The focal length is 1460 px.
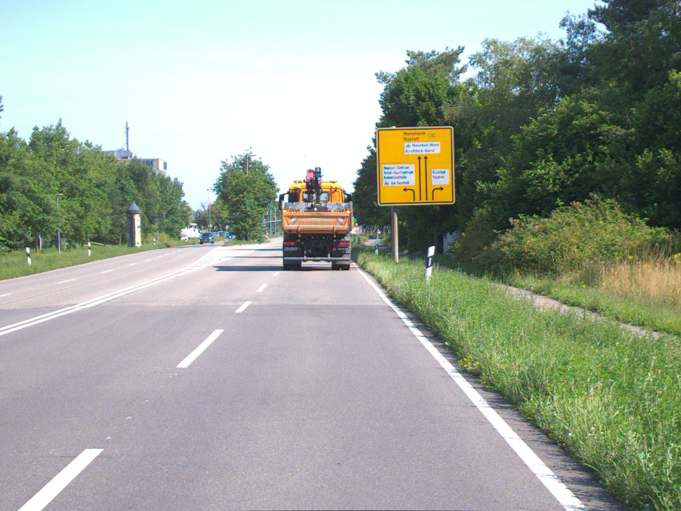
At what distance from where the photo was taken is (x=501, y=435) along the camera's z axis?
1095cm

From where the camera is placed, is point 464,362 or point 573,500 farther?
point 464,362

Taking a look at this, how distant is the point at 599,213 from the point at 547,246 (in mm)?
2422

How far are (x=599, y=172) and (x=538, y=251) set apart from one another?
7394 mm

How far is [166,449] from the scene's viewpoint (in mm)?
10145

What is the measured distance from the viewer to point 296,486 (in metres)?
8.79

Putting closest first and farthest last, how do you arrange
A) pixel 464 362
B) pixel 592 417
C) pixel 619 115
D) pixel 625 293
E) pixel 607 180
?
pixel 592 417, pixel 464 362, pixel 625 293, pixel 607 180, pixel 619 115

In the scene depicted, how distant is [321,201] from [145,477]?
4700cm

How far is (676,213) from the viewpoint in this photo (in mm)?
44119

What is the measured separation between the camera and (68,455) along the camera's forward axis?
987 cm

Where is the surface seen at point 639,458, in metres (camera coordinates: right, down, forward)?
(1.65, 1.11, 8.06)

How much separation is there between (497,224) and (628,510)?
5137cm

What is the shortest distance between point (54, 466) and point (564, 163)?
41.2 m

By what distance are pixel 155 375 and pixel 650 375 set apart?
18.5 ft

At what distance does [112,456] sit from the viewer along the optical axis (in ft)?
32.4

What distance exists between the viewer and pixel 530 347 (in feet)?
50.1

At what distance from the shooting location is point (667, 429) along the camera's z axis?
849 centimetres

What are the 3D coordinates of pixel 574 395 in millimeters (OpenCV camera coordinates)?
(1848, 1097, 11521)

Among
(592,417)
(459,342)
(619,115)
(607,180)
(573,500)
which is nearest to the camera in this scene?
(573,500)

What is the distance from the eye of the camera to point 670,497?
7361 millimetres

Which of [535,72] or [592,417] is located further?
[535,72]

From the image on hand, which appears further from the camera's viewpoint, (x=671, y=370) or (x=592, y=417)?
(x=671, y=370)

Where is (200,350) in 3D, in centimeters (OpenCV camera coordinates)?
(-178, 120, 1854)
